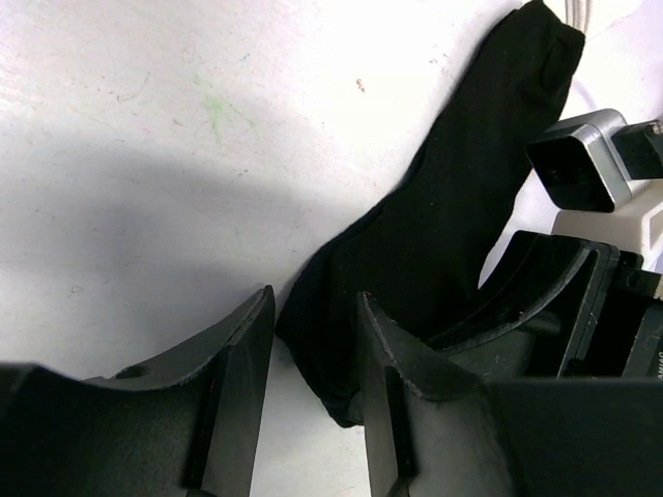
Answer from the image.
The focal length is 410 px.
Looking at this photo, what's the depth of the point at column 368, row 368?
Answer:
Roughly 10.3 cm.
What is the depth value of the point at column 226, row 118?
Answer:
Close to 13.0 cm.
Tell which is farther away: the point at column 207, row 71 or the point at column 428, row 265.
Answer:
The more distant is the point at column 428, row 265.
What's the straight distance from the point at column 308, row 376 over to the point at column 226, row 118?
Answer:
About 10.5 cm, straight-line.
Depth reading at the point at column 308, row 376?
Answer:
Around 16.8 cm.
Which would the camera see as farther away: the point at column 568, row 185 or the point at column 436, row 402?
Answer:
It would be the point at column 568, row 185.
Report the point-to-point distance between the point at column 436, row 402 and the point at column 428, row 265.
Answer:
16.5 cm
